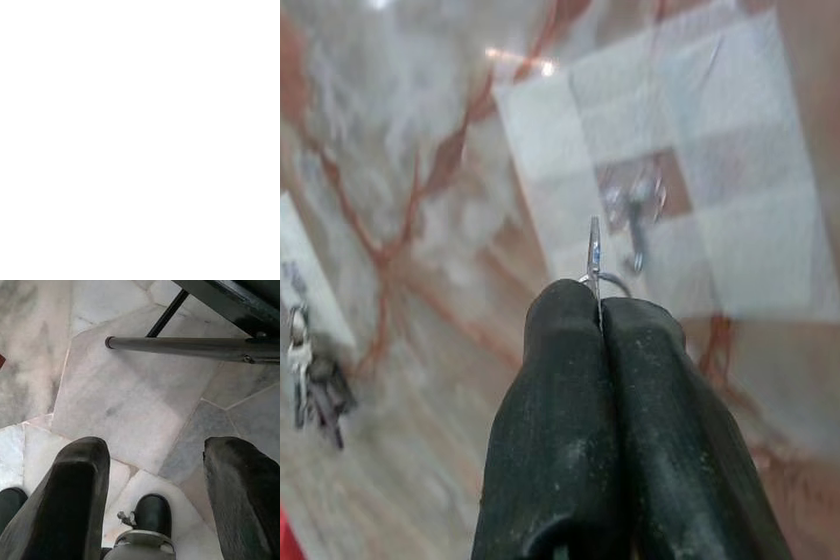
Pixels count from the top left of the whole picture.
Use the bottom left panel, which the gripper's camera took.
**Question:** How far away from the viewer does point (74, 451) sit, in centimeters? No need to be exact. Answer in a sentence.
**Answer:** Relative to the camera, point (74, 451) sits at a depth of 8 cm.

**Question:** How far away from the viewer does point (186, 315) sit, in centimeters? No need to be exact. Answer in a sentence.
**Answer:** Relative to the camera, point (186, 315) sits at a depth of 68 cm.

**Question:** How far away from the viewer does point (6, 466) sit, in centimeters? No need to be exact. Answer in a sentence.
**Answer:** Relative to the camera, point (6, 466) sits at a depth of 67 cm.

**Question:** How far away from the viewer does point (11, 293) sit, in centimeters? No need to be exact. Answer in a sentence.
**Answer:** Relative to the camera, point (11, 293) sits at a depth of 72 cm.

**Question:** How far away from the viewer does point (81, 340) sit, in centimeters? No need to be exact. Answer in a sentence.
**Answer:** Relative to the camera, point (81, 340) sits at a depth of 69 cm.

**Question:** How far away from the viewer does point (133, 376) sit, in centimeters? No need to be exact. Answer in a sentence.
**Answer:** Relative to the camera, point (133, 376) sits at a depth of 67 cm.

